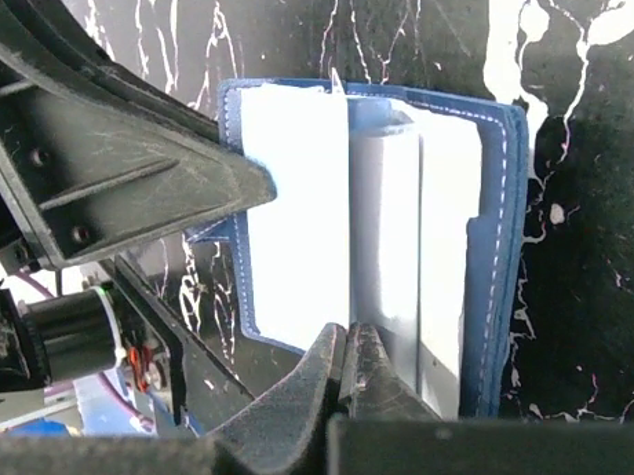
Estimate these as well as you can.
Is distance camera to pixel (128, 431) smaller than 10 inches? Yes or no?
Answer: no
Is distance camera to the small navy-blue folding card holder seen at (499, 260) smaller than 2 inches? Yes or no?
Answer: no
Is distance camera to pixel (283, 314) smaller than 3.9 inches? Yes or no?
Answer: no
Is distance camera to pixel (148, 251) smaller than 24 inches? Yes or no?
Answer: yes
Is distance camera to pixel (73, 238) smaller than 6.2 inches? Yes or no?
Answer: no
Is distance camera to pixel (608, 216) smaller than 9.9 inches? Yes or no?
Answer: yes
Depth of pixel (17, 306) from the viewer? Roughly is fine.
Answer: 18 inches
